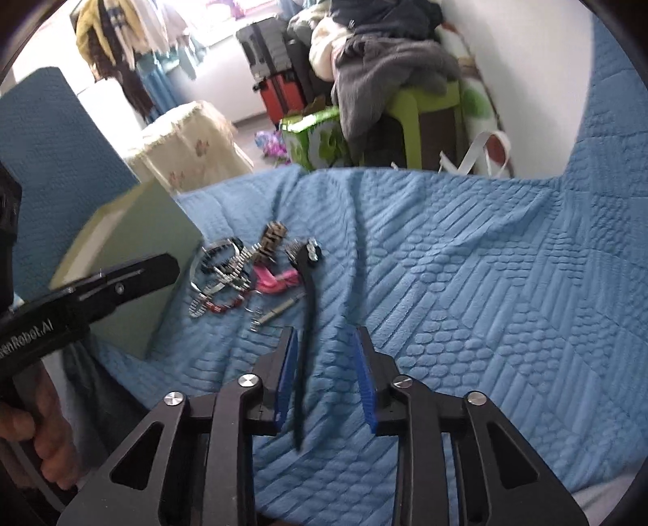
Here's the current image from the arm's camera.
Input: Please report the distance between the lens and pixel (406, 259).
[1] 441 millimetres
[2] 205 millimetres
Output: 2
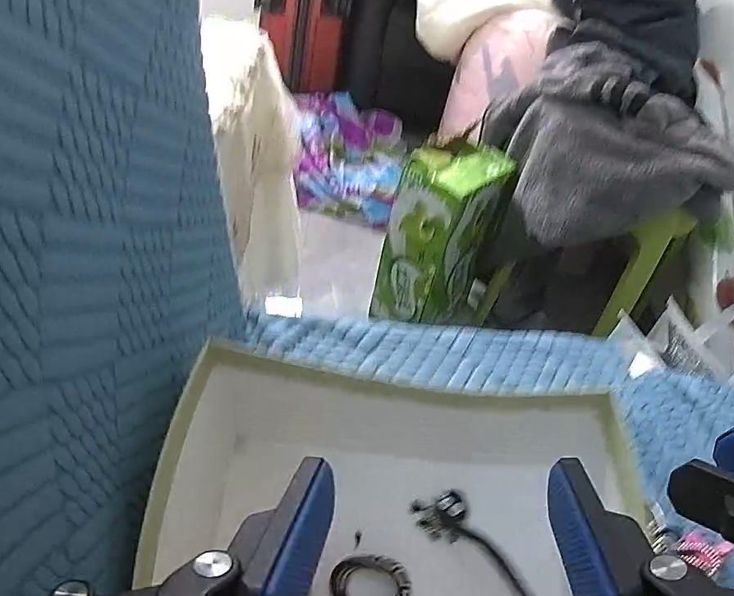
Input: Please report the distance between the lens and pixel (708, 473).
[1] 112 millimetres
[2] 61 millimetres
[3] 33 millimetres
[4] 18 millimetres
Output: 1
